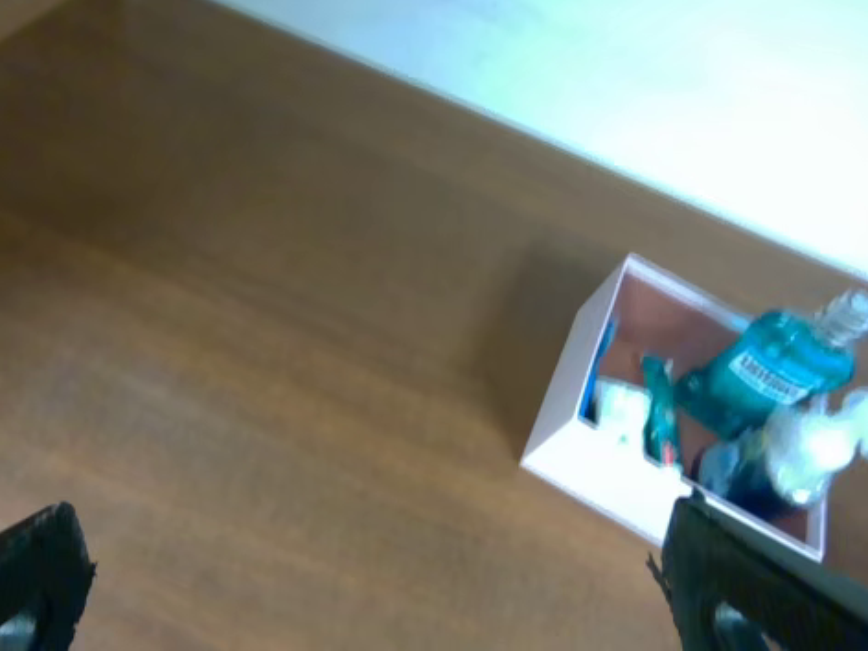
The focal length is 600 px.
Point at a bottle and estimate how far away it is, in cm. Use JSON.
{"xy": [789, 359], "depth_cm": 46.3}
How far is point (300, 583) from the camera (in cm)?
40.3
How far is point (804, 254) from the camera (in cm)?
75.3
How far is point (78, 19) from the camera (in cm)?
68.5
